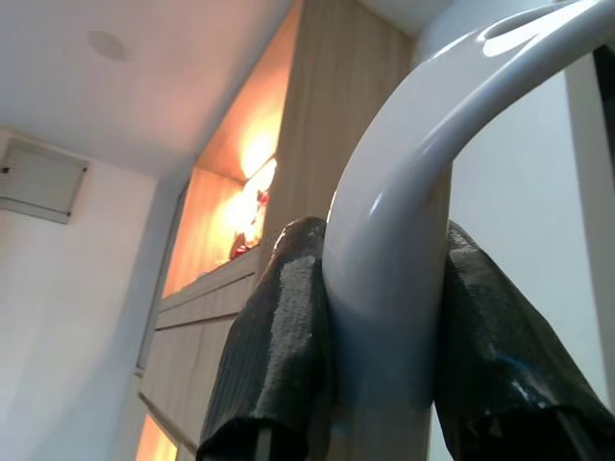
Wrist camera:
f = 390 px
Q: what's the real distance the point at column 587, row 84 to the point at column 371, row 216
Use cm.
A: 102.0
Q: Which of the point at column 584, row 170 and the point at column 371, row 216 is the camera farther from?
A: point at column 584, row 170
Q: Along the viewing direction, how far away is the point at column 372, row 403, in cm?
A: 6.7
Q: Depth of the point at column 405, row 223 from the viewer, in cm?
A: 5.9
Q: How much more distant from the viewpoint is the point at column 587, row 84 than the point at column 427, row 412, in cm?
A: 76.0
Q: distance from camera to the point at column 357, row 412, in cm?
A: 6.4
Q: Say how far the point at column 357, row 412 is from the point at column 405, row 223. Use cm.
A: 3.3
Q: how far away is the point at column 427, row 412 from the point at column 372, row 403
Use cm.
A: 1.3
